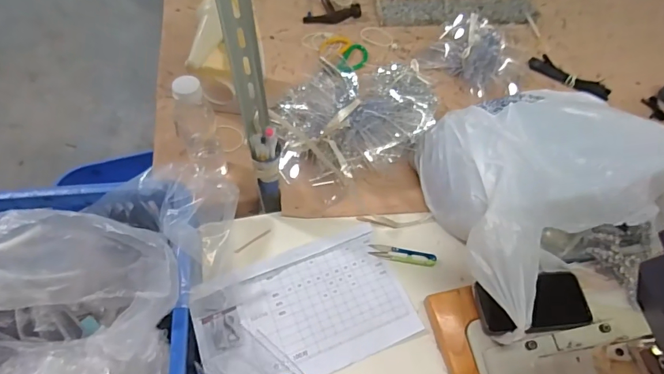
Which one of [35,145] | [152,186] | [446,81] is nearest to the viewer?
[152,186]

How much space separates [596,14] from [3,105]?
196.8 cm

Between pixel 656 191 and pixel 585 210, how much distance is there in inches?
3.38

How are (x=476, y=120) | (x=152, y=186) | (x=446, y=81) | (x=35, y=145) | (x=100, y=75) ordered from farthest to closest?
(x=100, y=75) → (x=35, y=145) → (x=446, y=81) → (x=476, y=120) → (x=152, y=186)

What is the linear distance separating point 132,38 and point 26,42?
41.4 centimetres

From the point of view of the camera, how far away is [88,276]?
0.597m

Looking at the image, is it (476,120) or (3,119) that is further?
(3,119)

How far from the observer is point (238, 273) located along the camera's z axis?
2.070 feet

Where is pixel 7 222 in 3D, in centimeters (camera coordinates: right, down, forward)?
(-42.9, 4.7, 56.4)

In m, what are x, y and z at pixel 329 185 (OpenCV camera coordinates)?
(-0.004, -0.003, 0.753)

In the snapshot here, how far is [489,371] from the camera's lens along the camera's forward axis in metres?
0.555

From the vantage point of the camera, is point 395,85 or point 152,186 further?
point 395,85

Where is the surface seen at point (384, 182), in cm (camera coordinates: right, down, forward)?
(8.9, -0.7, 72.7)

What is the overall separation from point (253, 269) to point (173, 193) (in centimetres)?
16.0

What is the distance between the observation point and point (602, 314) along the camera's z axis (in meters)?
0.602

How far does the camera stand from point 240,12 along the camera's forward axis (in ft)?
1.448

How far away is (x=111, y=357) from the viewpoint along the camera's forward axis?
20.45 inches

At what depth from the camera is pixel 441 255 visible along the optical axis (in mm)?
670

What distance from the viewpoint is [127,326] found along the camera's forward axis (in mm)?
520

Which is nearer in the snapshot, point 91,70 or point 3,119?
point 3,119

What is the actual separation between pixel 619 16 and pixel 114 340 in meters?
1.292

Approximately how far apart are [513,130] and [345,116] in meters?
0.254

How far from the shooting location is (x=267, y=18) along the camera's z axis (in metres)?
0.992
